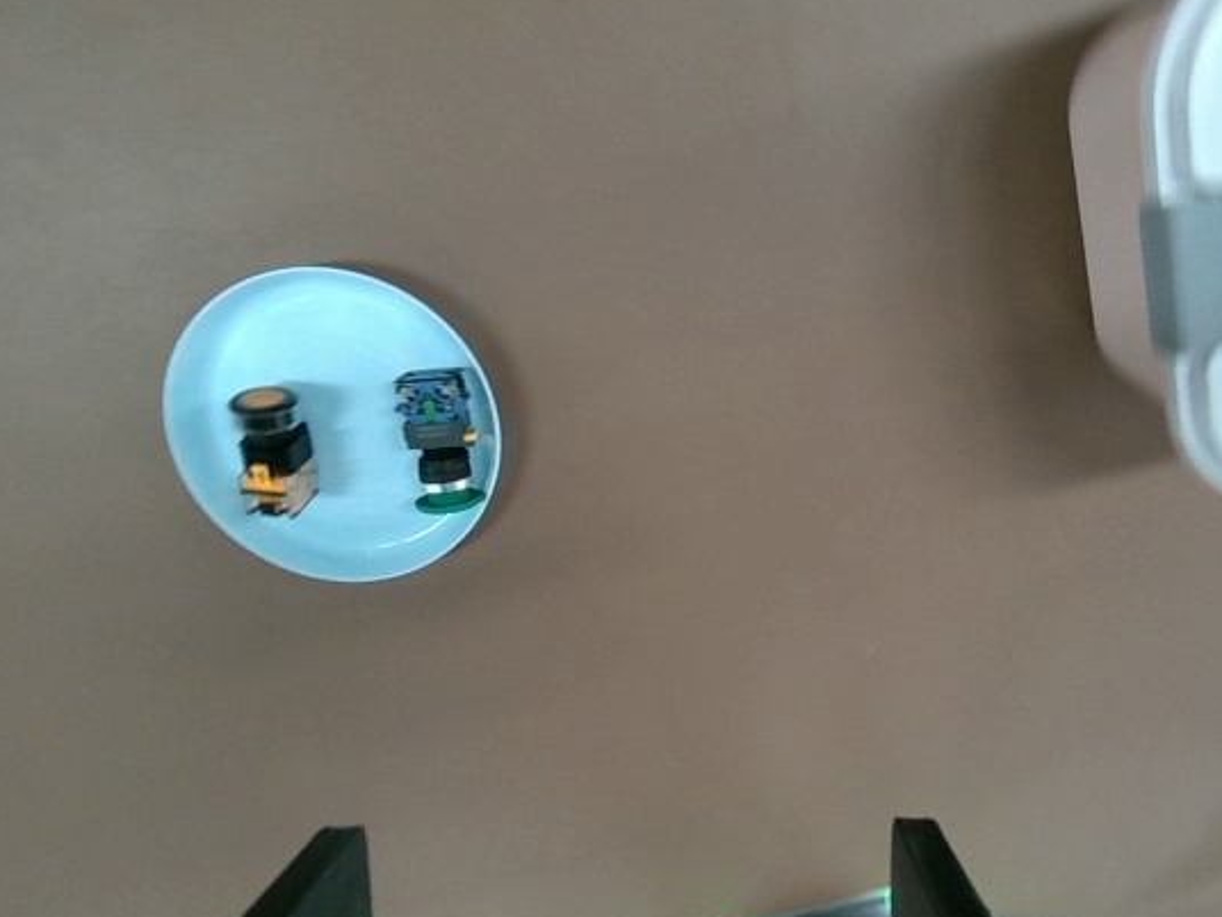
The blue plate @ (327,334) — how wide is it in reality? Round it.
Answer: 19 cm
i need the depth for the blue plate @ (327,334)
Round it.
Answer: 49 cm
